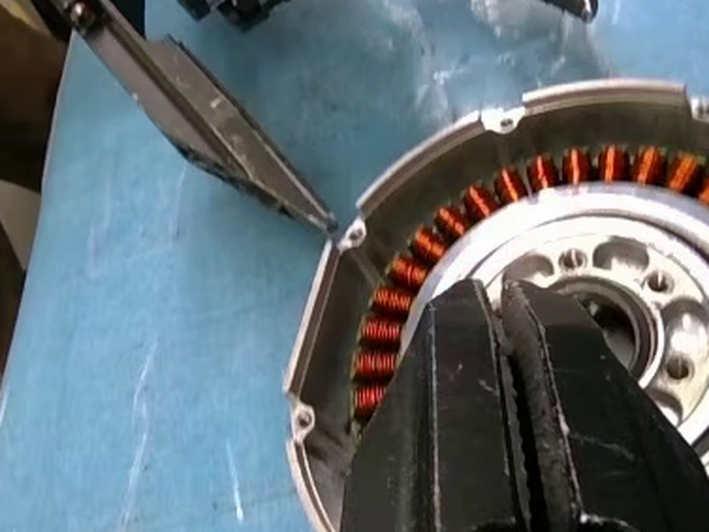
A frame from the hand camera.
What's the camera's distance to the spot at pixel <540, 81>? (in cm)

About 18.0 centimetres.

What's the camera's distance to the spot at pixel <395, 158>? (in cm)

About 18.3 centimetres.

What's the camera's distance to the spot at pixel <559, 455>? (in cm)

About 6.2 centimetres.

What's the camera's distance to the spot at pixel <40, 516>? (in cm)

About 17.0 centimetres.

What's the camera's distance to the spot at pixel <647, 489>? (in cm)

About 6.0 centimetres.

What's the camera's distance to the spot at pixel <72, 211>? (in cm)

About 21.9 centimetres.

